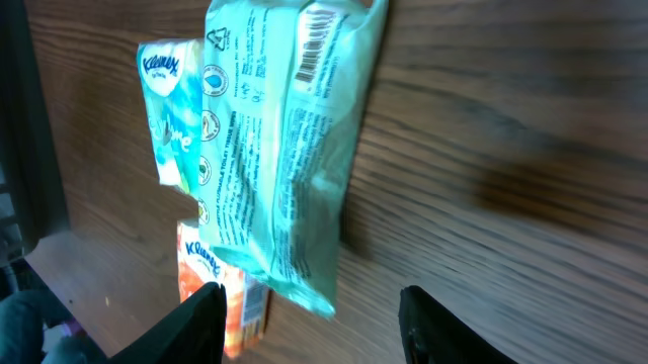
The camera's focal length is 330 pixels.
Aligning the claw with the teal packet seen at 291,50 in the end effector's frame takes one centimetre to the left and seven centimetres up.
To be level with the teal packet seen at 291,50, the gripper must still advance five centimetres.
